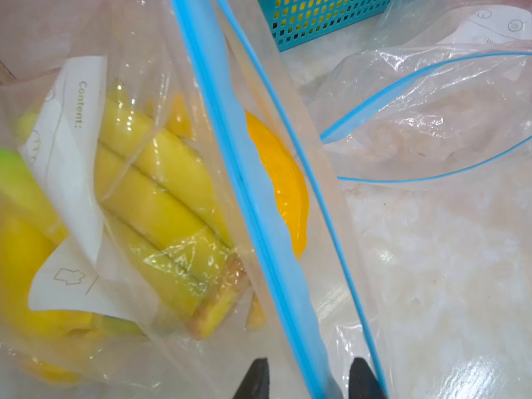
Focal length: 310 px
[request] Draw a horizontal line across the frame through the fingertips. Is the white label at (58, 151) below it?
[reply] No.
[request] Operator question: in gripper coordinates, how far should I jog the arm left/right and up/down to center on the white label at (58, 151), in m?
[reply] Left by 0.119 m / up by 0.041 m.
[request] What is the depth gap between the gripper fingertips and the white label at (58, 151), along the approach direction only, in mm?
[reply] 76 mm.
